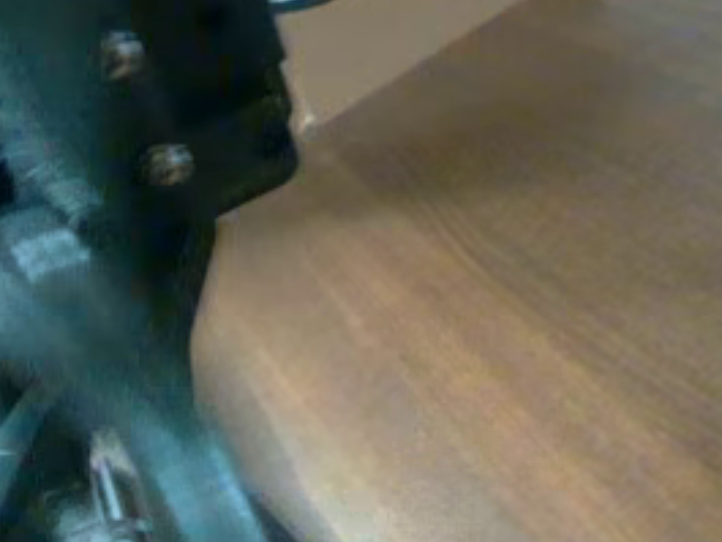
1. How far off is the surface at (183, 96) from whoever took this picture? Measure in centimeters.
About 16.0 centimeters
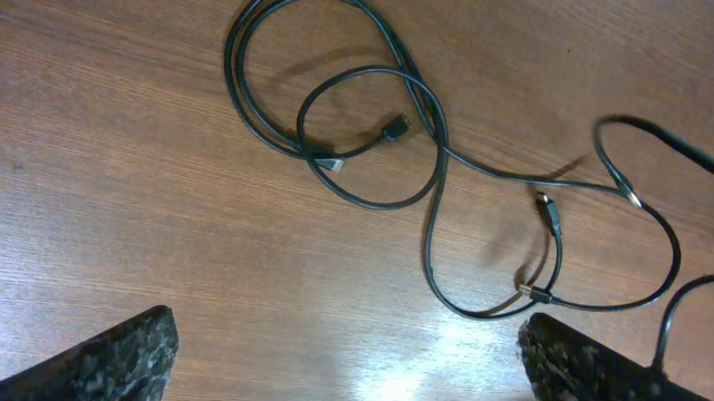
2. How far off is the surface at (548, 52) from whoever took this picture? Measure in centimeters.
About 35.9 centimeters
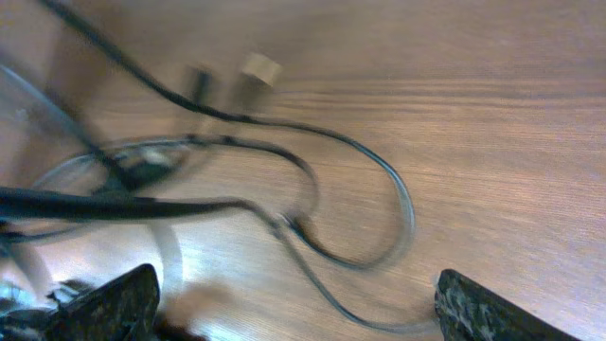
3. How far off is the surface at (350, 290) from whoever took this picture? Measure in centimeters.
About 32.6 centimeters
